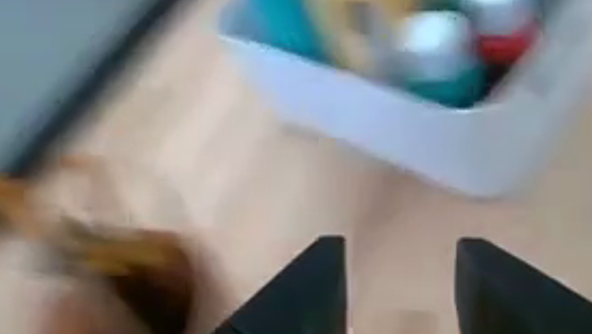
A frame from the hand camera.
Relative to the camera, the point at x=537, y=143 is deeper than the point at x=196, y=324 by 88 mm.
Relative to the camera, the point at x=1, y=244 is deeper than the point at x=379, y=300 by 129 mm.
Relative to the camera, the point at x=31, y=44 is deeper than the point at x=240, y=164 by 1891 mm.
Seen from the camera, the point at x=250, y=22 lies at a depth of 425 mm.
Between the point at x=240, y=164 and the point at x=31, y=44, the distance is 2105 mm.
